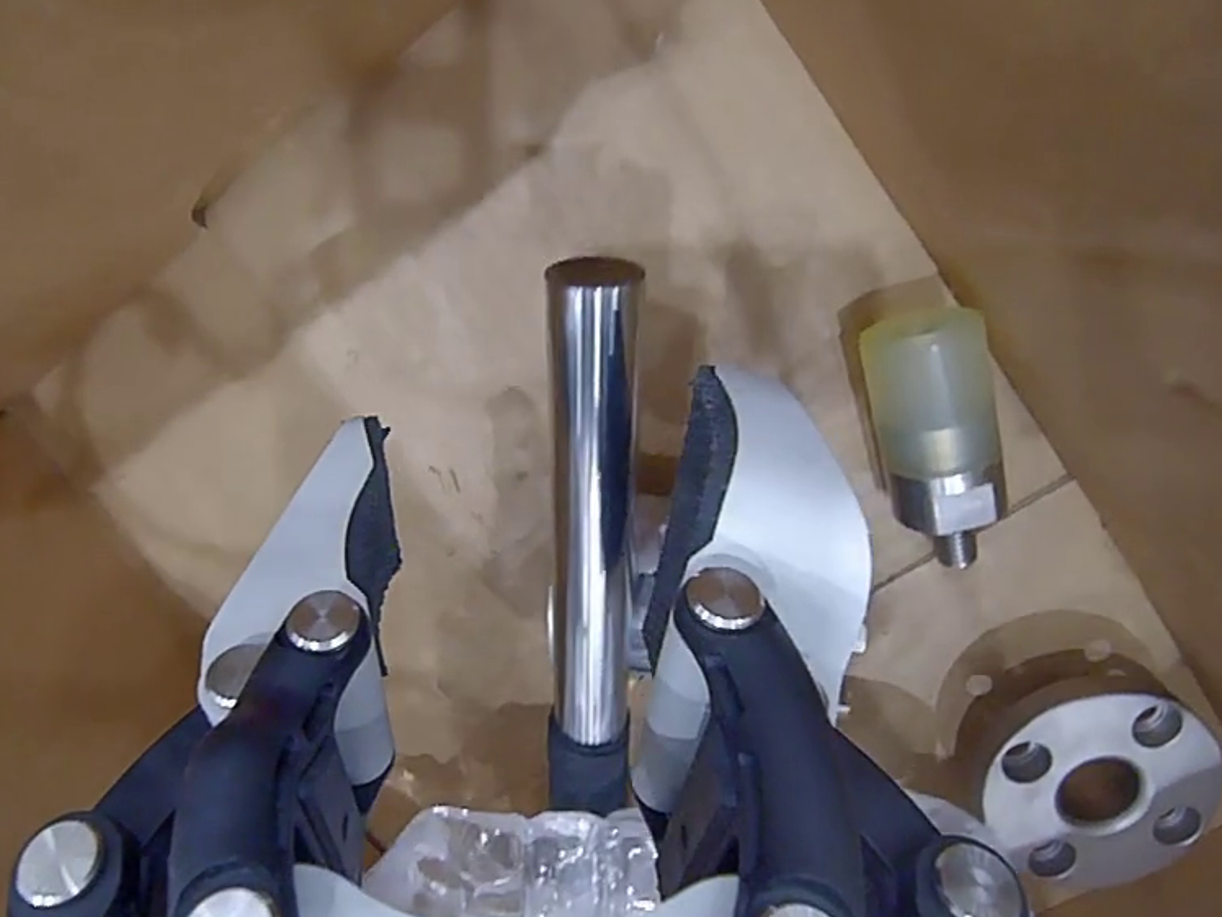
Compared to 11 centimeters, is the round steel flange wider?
no
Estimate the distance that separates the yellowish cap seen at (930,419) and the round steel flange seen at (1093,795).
Around 11 centimeters.
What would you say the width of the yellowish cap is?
3 centimeters or so.
